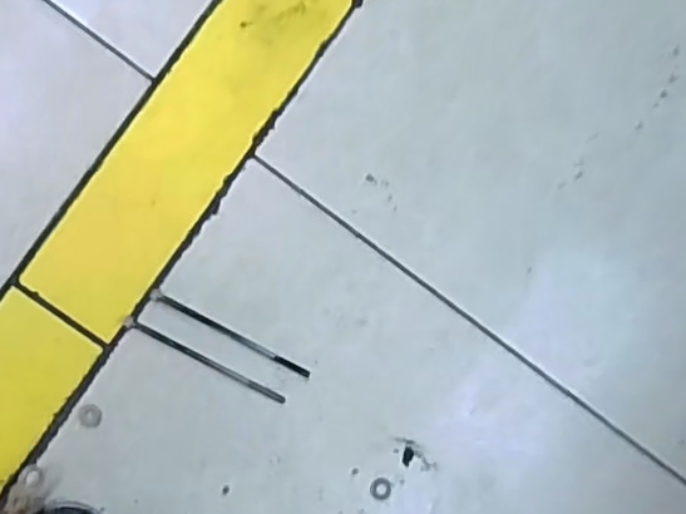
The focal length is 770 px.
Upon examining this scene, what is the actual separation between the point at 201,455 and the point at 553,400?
0.255 metres

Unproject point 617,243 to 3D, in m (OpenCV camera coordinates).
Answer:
(0.196, -0.007, 0.596)

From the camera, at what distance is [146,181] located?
50.6 cm

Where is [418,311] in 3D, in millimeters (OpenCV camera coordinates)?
(51, 40, 551)

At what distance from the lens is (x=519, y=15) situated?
0.591 m

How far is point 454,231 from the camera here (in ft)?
1.838

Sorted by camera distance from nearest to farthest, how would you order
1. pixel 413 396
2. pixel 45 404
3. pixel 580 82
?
pixel 45 404
pixel 413 396
pixel 580 82

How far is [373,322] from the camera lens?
54.2 centimetres

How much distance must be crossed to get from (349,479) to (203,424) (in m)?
0.109

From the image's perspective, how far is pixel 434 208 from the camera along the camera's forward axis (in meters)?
0.559

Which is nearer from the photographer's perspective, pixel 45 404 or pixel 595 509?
pixel 45 404

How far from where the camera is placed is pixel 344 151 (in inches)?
21.61

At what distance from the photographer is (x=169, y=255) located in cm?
50.5

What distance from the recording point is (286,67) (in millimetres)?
541

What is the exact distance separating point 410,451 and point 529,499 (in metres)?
0.094

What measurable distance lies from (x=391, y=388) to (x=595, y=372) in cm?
15.6

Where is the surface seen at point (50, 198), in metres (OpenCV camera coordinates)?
(-0.192, -0.039, 0.489)

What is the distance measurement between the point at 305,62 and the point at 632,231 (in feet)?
0.880

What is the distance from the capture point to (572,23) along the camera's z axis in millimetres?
602

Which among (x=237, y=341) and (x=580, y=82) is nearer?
(x=237, y=341)

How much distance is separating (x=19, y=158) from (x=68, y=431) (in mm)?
183

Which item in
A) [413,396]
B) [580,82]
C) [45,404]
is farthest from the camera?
[580,82]
